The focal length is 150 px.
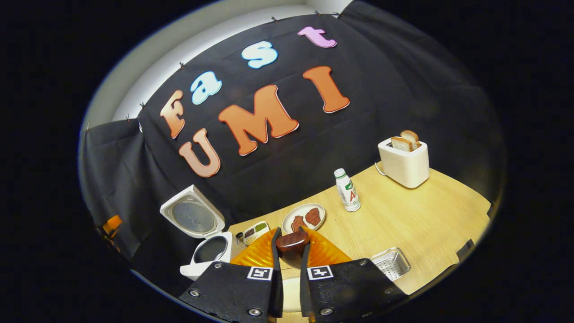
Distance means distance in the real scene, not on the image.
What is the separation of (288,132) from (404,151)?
0.55 m

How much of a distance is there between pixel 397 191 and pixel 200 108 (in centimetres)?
109.4

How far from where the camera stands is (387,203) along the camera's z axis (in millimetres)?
392

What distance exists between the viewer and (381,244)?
0.27m

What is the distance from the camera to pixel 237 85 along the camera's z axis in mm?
640

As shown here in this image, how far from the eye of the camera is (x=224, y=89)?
2.129 feet

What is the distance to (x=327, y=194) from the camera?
696 mm

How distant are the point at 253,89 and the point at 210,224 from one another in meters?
0.76

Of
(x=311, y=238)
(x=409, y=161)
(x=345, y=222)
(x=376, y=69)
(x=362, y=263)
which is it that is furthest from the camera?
(x=376, y=69)

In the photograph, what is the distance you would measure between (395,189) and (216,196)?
1036mm

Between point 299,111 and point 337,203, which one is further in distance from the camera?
point 299,111

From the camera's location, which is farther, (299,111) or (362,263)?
(299,111)

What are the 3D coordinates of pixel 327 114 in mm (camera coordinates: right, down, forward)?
(202, -292, 685)

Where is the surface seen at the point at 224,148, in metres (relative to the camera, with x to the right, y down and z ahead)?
(-0.367, -0.103, 0.770)

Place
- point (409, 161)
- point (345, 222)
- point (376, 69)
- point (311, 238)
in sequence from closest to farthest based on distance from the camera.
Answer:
point (311, 238)
point (409, 161)
point (345, 222)
point (376, 69)

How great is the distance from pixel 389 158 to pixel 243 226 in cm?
86.3

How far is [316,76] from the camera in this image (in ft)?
2.01

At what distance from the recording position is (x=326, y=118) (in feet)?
2.27

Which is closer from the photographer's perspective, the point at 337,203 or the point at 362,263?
the point at 362,263

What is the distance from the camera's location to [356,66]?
0.56 meters

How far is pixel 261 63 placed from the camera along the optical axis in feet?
1.94

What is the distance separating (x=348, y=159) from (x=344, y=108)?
316mm

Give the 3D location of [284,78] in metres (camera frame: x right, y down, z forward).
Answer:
(-0.016, -0.506, 0.625)
